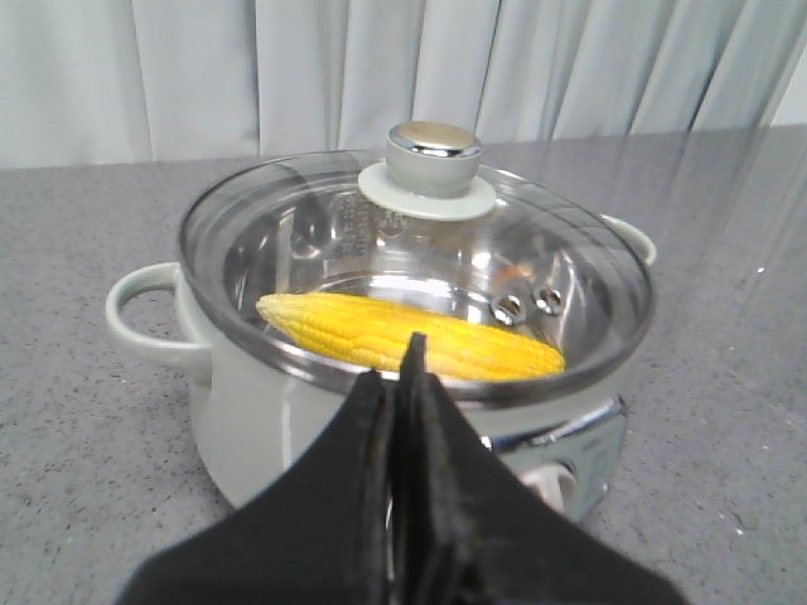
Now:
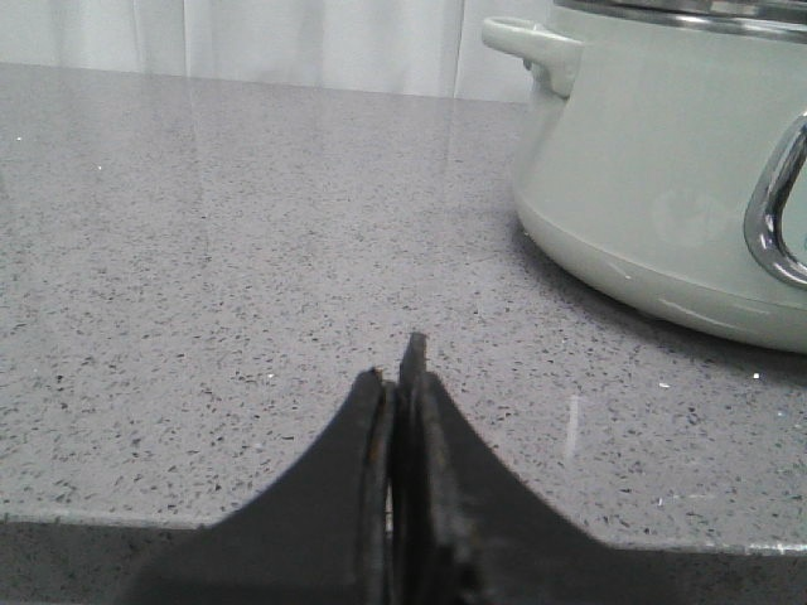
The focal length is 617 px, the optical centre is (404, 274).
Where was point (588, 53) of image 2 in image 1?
[217, 361]
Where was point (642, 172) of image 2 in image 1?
hidden
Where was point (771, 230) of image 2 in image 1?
hidden
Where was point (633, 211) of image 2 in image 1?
hidden
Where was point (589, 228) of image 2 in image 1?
hidden
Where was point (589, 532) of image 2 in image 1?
out of view
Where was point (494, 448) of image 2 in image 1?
out of view
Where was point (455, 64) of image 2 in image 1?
[148, 129]
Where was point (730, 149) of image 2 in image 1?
hidden
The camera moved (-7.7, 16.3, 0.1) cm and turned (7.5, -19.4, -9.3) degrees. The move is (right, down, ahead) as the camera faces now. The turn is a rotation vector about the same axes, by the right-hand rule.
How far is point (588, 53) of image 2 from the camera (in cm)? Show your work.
In image 1: (217, 361)
Lens distortion: small
Corrected for the turn = (217, 361) rotated by (-7.5, 19.4, 9.3) degrees = (411, 425)
Disparity in y = 425 - 53 = 372 px
Pixels from centre = 425 - 274 = 151 px
Depth = (focal length × move down - pixels from centre × move ahead) / disparity = (617 × 16.3 - 151 × 0.1) / 372 = (10057.1 - 15.1) / 372 = 10042 / 372 = 27.0 cm
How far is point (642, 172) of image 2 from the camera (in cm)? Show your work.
In image 1: hidden, so can't triangulate
Estimated depth ≈ 25.9 cm
